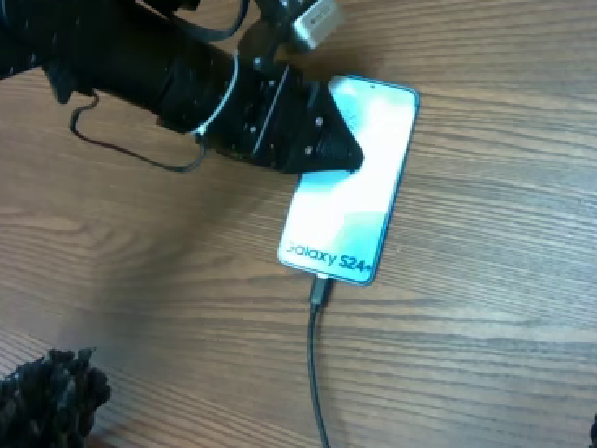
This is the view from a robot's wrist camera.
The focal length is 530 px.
Relative to the gripper, the phone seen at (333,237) is on the left.
The axial distance from the jaws to the phone is 29.0 cm.
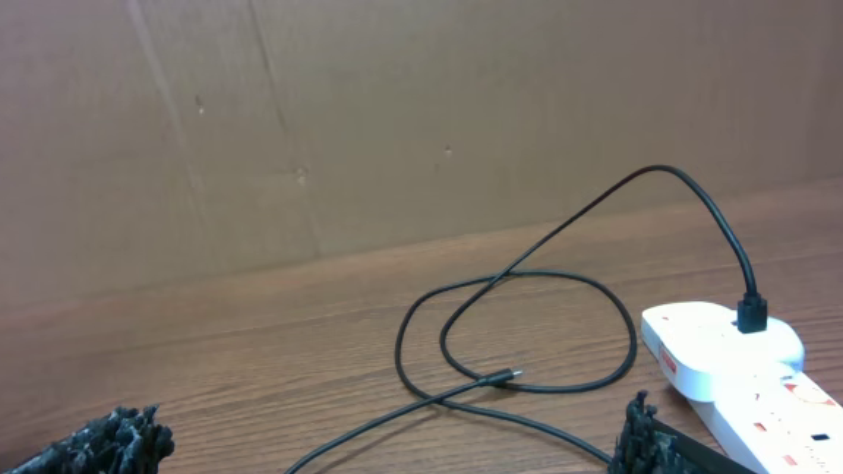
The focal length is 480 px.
Relative to the gripper, the black plug seen at (752,305) is on the right.
The axial distance from the jaws to the black plug seen at (752,305) is 16.7 cm.
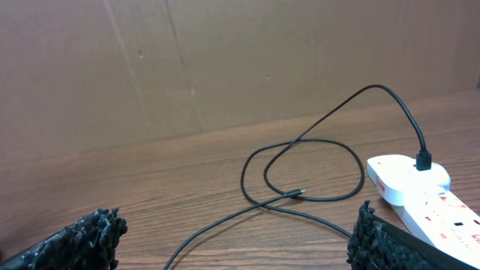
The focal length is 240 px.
Relative to the gripper, the black plug seen at (424,156) is on the right.
The axial distance from the jaws to the black plug seen at (424,156) is 16.7 cm.
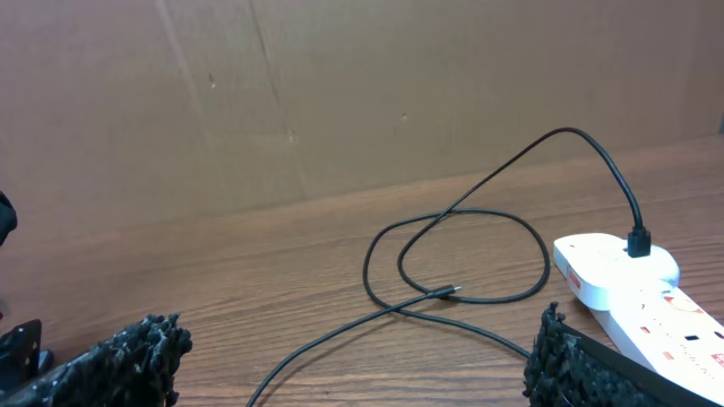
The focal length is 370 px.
Relative to the gripper, the black plug seen at (639,235) is on the right.
The axial distance from the jaws to the black plug seen at (639,235) is 16.7 cm.
